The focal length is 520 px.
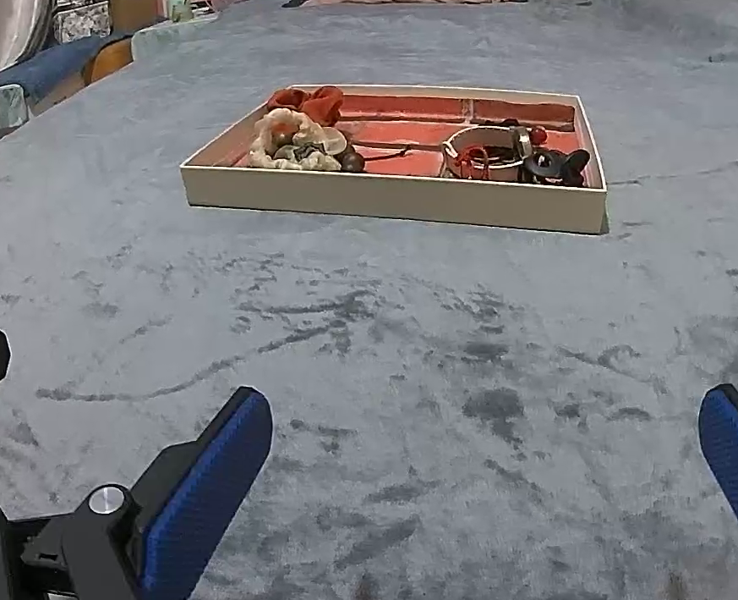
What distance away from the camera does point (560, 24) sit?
1.053 m

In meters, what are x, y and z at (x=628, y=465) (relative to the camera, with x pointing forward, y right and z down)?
(0.195, 0.106, 0.073)

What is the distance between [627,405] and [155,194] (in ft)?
1.345

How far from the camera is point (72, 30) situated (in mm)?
1711

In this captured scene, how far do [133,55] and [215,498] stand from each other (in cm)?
218.9

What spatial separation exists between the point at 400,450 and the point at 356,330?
77mm

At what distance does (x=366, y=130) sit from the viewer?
0.516 meters

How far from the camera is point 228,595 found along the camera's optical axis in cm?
16.5

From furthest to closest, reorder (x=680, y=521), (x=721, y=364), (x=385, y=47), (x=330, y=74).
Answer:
(x=385, y=47) > (x=330, y=74) > (x=721, y=364) > (x=680, y=521)

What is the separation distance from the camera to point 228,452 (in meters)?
0.097

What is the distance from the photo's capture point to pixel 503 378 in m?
0.242

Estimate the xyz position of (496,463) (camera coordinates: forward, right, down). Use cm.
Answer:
(20.7, 5.1, 6.9)

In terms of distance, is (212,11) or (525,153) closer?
(525,153)

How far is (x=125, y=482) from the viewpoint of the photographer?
0.685ft

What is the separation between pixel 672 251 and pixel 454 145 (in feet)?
0.661

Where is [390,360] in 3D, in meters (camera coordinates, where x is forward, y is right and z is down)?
(0.257, 0.010, 0.029)

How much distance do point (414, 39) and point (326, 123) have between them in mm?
551

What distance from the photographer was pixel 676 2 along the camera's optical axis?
91.8 centimetres

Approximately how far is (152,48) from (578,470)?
213.3 cm

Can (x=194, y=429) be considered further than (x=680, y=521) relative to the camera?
Yes

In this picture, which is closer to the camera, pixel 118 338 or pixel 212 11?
pixel 118 338

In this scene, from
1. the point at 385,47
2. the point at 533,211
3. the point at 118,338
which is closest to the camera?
the point at 118,338

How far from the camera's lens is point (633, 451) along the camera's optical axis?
7.89 inches
